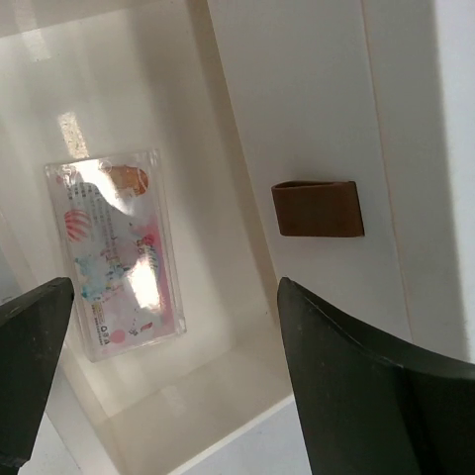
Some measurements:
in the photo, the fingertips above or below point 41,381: above
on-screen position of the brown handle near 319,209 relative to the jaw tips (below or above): above
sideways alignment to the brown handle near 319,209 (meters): right: 0.05
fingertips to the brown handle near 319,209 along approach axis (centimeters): 2
